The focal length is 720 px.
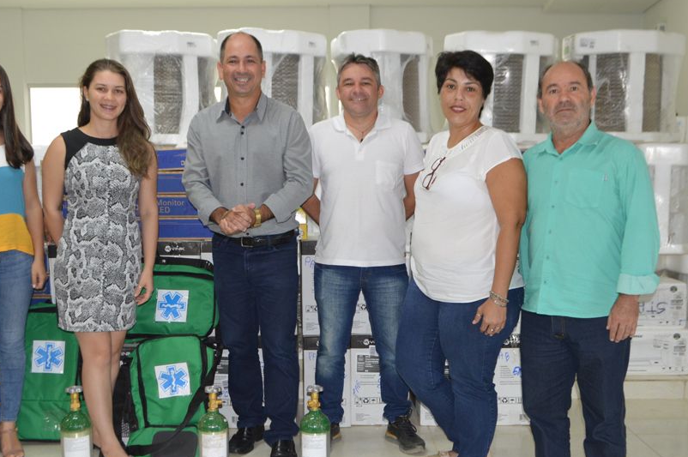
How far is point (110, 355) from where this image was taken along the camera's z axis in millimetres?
2628

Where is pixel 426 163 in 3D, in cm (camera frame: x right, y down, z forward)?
(28, -22, 251)

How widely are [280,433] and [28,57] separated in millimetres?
8563

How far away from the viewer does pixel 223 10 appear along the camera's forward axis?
9707mm

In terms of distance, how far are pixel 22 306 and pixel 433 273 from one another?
61.7 inches

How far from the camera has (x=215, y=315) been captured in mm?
3038

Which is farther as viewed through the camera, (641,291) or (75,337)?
(75,337)

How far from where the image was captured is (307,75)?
3561 millimetres

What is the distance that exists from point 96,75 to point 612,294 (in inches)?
73.6

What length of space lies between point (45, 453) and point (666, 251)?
11.3 feet

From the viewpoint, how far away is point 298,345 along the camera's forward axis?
3.28 metres

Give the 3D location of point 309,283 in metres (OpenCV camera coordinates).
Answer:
(-0.16, 0.25, 3.27)

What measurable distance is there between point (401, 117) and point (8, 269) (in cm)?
193

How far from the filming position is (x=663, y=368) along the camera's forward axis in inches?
156

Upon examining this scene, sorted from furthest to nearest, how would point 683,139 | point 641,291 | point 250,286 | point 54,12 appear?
point 54,12 > point 683,139 > point 250,286 > point 641,291

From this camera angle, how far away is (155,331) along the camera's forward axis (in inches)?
118

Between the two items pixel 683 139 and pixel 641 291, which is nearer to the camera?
pixel 641 291

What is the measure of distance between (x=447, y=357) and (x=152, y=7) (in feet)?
28.0

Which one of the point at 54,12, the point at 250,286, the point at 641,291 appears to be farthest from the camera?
the point at 54,12

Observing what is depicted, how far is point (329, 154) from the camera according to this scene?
2.77 metres

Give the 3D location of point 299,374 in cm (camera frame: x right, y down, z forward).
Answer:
(-20, 65, 318)

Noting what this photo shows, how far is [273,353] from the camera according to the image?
9.01 feet
